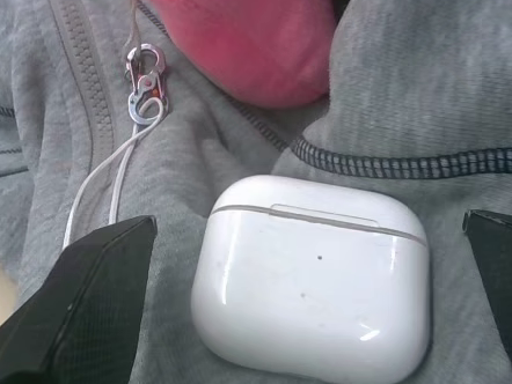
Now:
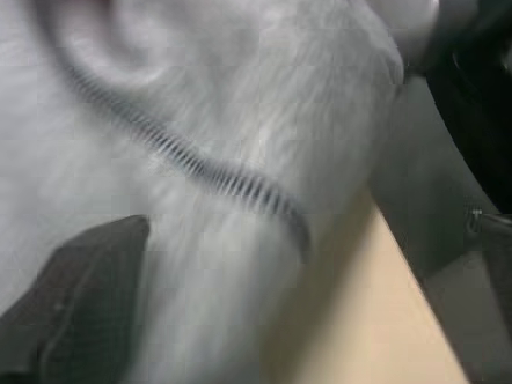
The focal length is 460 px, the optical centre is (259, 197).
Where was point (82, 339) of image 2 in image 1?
on the gripper
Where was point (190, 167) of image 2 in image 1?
out of view
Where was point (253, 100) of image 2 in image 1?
out of view
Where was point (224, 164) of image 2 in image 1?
out of view
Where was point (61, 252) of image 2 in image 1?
on the gripper
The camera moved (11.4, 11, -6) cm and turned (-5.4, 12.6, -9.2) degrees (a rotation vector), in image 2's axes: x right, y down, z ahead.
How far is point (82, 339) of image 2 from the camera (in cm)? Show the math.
In image 1: it moves with the camera, so can't triangulate
Depth ≈ 6.7 cm
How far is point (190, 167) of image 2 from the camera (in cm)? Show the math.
In image 1: out of view, so can't triangulate
Depth ≈ 11.4 cm
